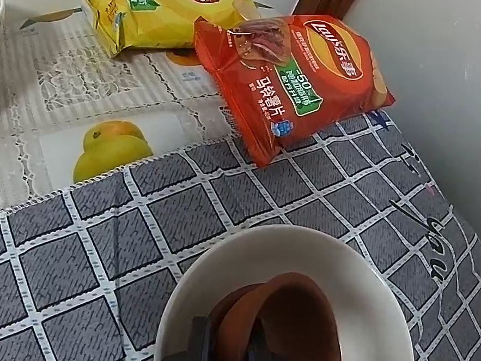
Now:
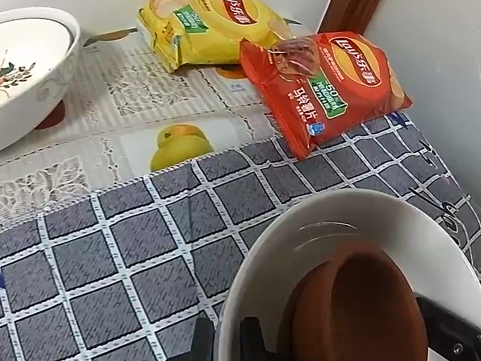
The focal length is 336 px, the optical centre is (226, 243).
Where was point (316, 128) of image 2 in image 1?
[283, 128]
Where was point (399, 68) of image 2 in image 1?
[381, 61]
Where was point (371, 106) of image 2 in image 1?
[349, 102]
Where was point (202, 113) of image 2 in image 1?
[144, 106]
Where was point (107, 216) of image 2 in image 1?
[17, 242]
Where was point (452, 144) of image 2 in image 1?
[434, 147]
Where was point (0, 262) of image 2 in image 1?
out of view
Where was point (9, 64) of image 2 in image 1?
out of view
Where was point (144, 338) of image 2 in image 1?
out of view
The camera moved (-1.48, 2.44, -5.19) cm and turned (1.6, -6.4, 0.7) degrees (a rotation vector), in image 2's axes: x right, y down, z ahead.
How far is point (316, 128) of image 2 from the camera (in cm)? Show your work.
Match in image 1: (283, 128)
Lens distortion: too large to triangulate
Estimated depth ≈ 26.6 cm
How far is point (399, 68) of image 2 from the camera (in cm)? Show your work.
Match in image 1: (381, 61)
Lens distortion: too large to triangulate
Estimated depth ≈ 45.4 cm
